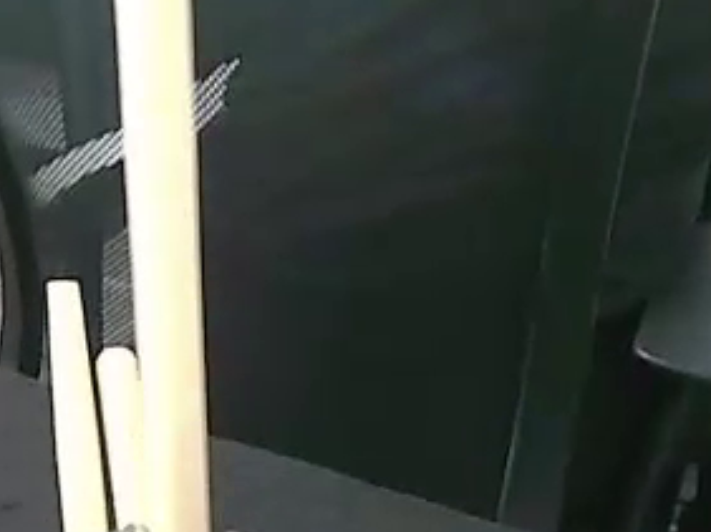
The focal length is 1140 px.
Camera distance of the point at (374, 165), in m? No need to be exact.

The z-distance from the camera to the point at (374, 165) is 0.62 m.

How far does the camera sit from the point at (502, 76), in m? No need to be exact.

The estimated depth of the point at (502, 76) from the camera is 0.58 m.

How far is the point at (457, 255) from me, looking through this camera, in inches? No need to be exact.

From the viewpoint of this photo, the point at (457, 255) is 25 in away.

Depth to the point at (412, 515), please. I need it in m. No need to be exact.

The camera sees the point at (412, 515) at a depth of 0.39 m.

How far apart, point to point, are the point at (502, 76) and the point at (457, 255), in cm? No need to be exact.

Between the point at (502, 76) and the point at (457, 255), the distance is 10 cm.

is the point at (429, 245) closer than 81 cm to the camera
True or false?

true

